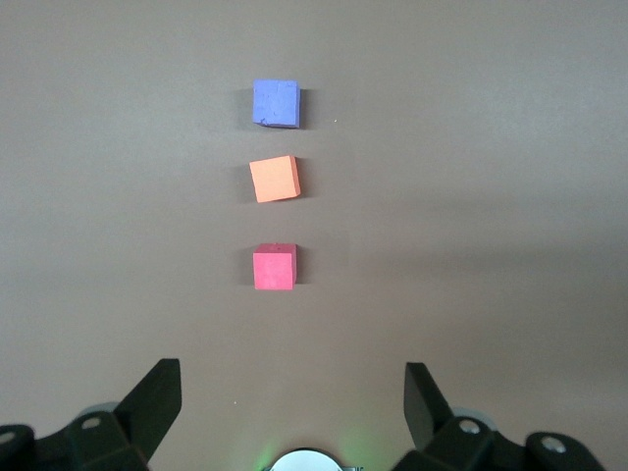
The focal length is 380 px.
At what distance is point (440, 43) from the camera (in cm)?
56.0

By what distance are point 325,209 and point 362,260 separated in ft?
0.346

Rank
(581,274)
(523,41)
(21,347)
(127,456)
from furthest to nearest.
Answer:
(21,347), (581,274), (523,41), (127,456)

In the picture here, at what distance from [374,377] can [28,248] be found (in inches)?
25.40

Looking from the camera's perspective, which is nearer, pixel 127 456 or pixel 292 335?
pixel 127 456

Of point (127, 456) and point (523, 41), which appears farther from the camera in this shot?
point (523, 41)

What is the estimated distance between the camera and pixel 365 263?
63.6 cm

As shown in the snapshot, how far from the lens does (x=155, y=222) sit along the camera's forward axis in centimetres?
63.5

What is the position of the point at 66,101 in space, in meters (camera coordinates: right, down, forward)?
(-0.399, -0.220, 0.599)

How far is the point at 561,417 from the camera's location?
680 mm

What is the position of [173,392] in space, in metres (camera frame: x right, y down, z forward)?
(-0.055, 0.059, 0.146)

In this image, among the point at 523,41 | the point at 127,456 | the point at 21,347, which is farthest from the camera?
the point at 21,347

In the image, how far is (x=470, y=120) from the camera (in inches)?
22.88

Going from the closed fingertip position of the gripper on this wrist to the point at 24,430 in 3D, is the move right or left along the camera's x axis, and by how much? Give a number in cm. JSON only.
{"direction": "left", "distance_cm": 6.6}

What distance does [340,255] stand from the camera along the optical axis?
63.5cm

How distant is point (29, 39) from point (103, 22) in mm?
120

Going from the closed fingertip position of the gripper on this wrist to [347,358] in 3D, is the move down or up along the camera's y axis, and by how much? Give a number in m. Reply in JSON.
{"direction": "down", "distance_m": 0.149}

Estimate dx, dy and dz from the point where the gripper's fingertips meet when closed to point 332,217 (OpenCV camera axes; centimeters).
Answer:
(3.5, -9.9, 45.8)

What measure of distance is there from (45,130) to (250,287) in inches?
16.45

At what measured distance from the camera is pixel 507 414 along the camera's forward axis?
68.4cm

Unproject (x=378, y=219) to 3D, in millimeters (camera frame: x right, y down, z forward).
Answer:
(99, -33, 620)

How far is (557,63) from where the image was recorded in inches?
22.00

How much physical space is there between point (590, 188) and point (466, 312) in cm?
27.5

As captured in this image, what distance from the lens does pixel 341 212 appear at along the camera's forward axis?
24.41 inches

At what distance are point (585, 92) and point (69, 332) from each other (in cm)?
94.5

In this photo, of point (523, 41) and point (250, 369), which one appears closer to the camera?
point (523, 41)

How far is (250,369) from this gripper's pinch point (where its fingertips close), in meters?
0.561
